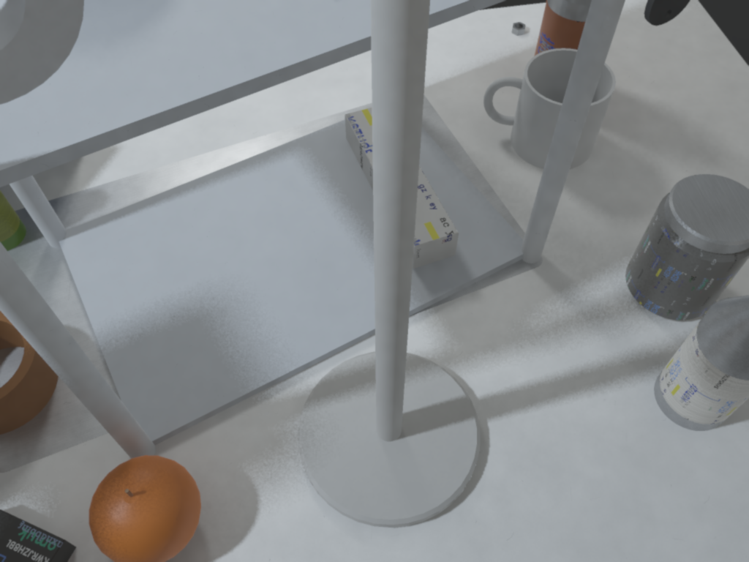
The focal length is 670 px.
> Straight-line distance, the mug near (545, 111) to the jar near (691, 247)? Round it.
My estimate is 21cm.
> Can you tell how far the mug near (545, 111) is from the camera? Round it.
Around 67cm.
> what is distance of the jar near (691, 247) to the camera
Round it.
The camera is 54cm from the jar near (691, 247).
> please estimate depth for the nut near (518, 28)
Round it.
I'd estimate 86cm.
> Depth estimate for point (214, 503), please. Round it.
Point (214, 503) sits about 53cm away.
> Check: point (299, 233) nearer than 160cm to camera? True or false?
True.
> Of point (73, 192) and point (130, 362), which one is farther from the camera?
That's point (73, 192).
